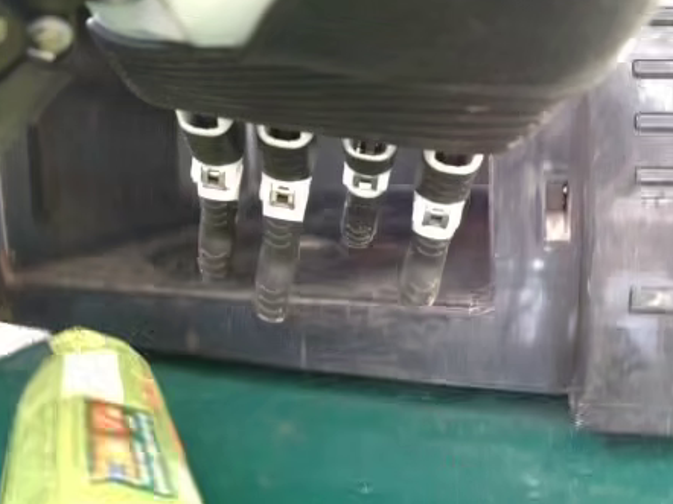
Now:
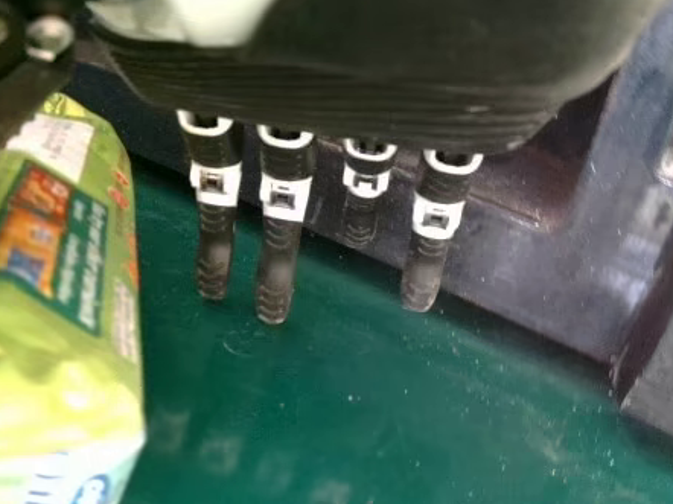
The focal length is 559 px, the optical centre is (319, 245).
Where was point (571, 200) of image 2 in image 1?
[491, 282]
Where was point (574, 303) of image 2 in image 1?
[521, 358]
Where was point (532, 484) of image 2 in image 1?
out of view
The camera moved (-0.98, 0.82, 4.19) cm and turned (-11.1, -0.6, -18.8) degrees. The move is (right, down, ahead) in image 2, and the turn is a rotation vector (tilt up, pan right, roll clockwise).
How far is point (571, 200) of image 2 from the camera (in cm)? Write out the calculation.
Match in image 1: (491, 282)
Lens distortion: too large to triangulate
Estimated depth ≈ 13.9 cm
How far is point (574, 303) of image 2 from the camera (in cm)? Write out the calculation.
Match in image 1: (521, 358)
Lens distortion: too large to triangulate
Estimated depth ≈ 14.2 cm
